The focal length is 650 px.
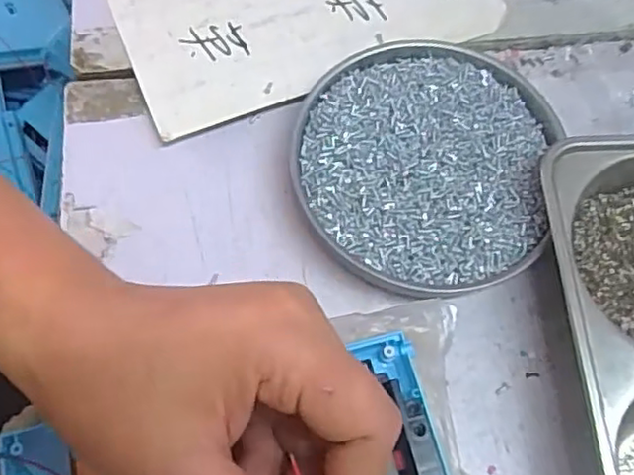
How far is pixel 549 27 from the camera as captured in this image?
376 millimetres

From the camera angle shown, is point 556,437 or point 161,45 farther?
point 161,45

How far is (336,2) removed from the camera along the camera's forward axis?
0.378 m

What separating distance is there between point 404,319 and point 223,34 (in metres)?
0.195

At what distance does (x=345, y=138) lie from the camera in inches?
13.04

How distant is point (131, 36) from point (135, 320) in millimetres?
226

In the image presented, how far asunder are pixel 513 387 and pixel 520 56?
0.188 meters

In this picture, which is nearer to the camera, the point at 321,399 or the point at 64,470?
the point at 321,399

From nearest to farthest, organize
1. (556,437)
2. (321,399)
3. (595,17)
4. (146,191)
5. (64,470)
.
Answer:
(321,399), (64,470), (556,437), (146,191), (595,17)

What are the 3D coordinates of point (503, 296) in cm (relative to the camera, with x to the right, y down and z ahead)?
(9.2, 2.9, 32.1)

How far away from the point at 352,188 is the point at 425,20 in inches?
4.71

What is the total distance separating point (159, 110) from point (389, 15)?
0.142 meters

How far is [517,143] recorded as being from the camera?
33.3 cm

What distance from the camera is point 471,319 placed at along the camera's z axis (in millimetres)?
317

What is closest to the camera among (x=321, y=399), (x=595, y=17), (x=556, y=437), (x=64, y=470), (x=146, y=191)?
(x=321, y=399)

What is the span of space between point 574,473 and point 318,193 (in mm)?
175

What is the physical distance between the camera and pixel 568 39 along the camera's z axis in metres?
0.375

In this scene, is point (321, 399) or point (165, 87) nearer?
point (321, 399)

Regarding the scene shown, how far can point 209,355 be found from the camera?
0.602 feet

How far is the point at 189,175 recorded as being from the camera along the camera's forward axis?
34.4 centimetres

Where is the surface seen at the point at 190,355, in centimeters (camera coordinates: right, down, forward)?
(-3.5, 3.3, 18.4)

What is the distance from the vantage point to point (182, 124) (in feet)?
1.116

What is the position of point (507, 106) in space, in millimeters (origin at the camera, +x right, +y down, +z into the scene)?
(100, -68, 340)
